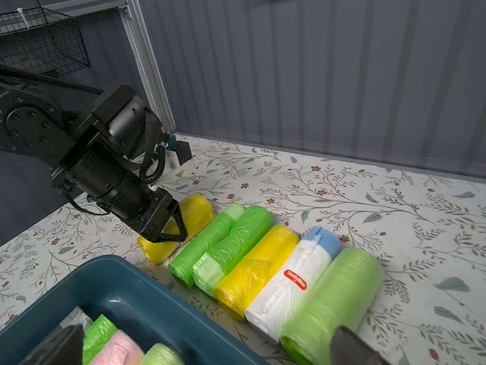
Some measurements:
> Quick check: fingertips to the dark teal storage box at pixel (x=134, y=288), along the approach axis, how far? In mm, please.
181 mm
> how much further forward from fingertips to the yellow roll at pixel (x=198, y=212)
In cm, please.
30.8 cm
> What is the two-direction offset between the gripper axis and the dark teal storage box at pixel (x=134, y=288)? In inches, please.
left: 4.0 in; down: 6.2 in
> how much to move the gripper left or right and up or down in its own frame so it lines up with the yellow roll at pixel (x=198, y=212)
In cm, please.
left: 2.2 cm; down: 12.1 cm
